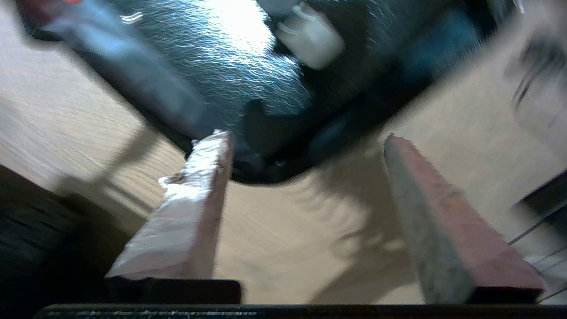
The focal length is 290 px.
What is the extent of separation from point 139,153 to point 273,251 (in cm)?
25.1

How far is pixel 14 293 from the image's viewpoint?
30.4cm

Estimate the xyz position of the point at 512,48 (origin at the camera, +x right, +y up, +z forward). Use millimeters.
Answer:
(261, 130, 321)

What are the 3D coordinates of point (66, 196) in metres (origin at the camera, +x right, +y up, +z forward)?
(-0.328, -0.051, 0.427)

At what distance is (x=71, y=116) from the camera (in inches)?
14.64

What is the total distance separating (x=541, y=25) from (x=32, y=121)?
627 mm

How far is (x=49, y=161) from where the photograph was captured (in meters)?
0.403

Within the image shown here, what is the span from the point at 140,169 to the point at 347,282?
14.85 inches

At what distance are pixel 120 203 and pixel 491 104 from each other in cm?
52.8

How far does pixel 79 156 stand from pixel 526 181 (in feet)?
2.055

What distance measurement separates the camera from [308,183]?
0.407m

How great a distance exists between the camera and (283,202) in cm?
42.0

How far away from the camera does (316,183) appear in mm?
406

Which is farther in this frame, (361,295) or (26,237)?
(361,295)

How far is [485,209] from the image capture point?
0.418m

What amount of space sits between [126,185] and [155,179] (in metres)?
0.046

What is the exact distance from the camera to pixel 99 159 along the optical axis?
398mm

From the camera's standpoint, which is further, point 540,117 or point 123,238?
point 123,238

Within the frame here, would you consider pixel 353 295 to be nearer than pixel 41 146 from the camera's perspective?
No

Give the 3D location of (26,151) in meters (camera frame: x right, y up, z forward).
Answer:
(-0.360, 0.016, 0.396)

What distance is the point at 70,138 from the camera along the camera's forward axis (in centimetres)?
38.6
